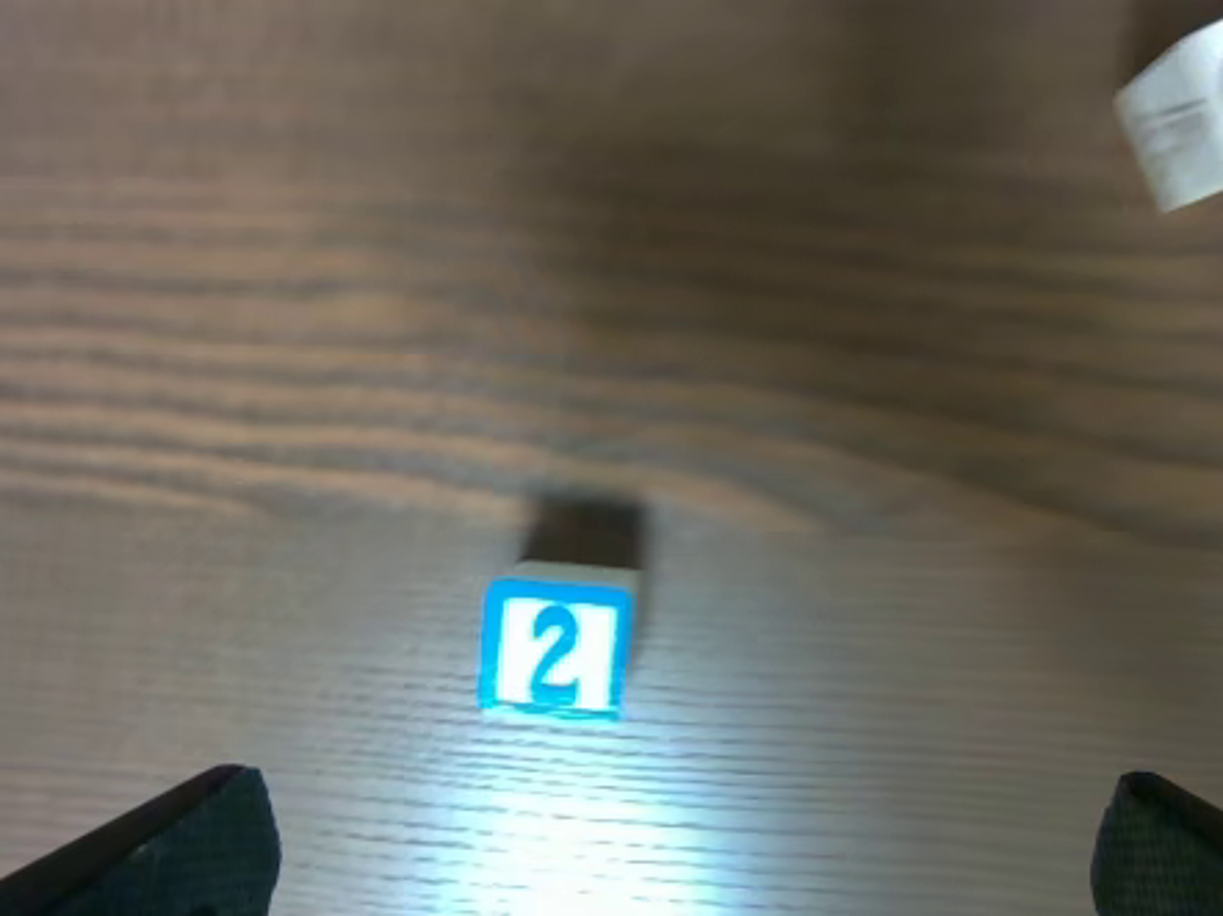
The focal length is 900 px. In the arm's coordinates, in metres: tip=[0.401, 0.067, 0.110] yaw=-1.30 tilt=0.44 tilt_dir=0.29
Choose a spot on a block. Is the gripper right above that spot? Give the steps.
Block: at (554, 646)
Going straight down, the gripper lands at: (678, 629)
Offset right in the picture ≈ -0.025 m
Offset up in the picture ≈ 0.002 m
Picture right, in the arm's axes = (cos(yaw), sin(yaw)) = (cos(-1.30), sin(-1.30)) = (0.267, -0.964)
Picture up, in the arm's axes = (-sin(yaw), cos(yaw)) = (0.964, 0.267)
Move = offset right * picture right + offset up * picture up = -0.025 * (0.267, -0.964) + 0.002 * (0.964, 0.267) = (-0.005, 0.025) m
Target = tip + move = (0.401, 0.067) + (-0.005, 0.025) = (0.396, 0.092) m
Distance to move = sqrt((-0.005)^2 + 0.025^2) = 0.025 m
Lined up (within 0.02 m)? 0.025 >= 0.02, so no
